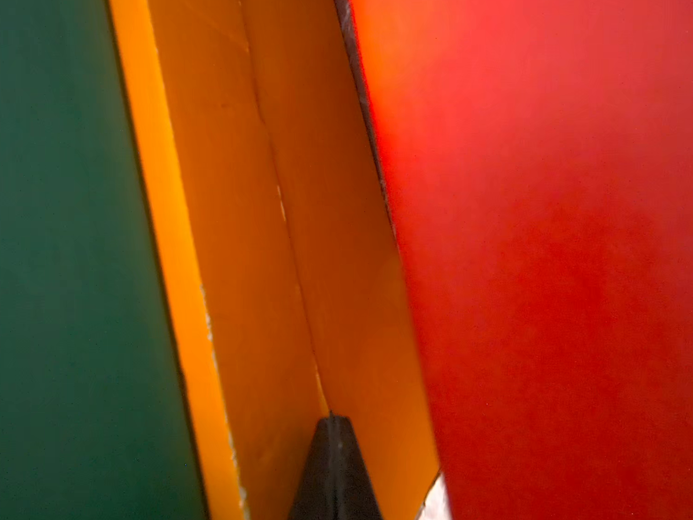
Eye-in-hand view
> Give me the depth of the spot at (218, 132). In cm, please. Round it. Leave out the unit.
8
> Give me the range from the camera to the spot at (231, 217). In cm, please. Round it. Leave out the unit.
8
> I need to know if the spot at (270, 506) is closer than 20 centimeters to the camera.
yes
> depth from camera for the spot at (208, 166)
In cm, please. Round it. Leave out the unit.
7
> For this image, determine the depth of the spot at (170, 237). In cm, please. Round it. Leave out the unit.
7
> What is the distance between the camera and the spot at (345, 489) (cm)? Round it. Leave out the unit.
7
